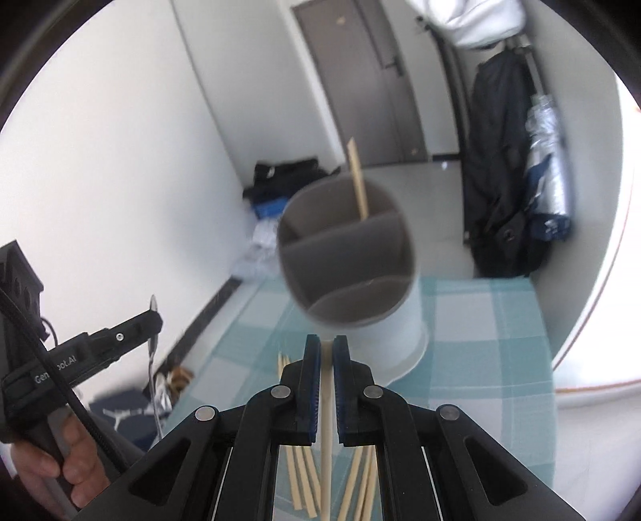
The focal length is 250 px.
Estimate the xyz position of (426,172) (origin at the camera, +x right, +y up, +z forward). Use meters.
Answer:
(0.856, 0.928, 1.893)

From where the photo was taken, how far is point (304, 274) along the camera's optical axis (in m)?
0.227

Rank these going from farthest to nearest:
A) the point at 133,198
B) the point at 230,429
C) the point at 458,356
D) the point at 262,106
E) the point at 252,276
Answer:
the point at 262,106
the point at 252,276
the point at 133,198
the point at 458,356
the point at 230,429

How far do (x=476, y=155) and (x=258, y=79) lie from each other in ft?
5.749

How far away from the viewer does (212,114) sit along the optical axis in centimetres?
105.7

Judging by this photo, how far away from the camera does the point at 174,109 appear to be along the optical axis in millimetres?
828

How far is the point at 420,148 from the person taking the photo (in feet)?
6.795

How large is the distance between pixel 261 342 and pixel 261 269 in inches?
34.32

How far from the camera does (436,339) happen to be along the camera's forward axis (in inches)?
9.96

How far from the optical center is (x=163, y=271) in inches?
36.59

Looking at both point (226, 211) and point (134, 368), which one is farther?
point (226, 211)

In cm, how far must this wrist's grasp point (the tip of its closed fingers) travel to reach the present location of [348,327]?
1.9

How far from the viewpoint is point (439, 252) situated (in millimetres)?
1026

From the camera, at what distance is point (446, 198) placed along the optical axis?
141.0 centimetres

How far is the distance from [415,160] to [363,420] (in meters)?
2.592

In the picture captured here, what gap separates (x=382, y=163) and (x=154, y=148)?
7.023 feet

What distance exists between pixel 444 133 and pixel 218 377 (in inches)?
98.28

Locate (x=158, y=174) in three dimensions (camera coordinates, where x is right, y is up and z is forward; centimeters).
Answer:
(-76.6, 46.8, 85.1)

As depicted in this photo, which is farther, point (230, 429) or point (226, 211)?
point (226, 211)

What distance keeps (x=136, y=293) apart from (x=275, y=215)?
870 mm

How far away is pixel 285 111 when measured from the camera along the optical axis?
5.333 feet

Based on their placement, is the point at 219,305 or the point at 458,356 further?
the point at 219,305

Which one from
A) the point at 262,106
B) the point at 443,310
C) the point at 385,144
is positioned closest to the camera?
the point at 443,310

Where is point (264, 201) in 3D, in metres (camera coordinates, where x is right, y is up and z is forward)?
(-0.350, 0.422, 1.282)

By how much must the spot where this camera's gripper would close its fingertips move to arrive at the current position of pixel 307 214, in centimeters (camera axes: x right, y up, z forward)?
(-2.2, 10.0, 11.0)

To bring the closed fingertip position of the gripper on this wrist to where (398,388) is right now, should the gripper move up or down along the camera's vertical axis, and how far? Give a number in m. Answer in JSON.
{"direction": "down", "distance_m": 0.073}

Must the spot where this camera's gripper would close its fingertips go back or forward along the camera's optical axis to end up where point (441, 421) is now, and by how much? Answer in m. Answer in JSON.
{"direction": "back", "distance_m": 0.071}
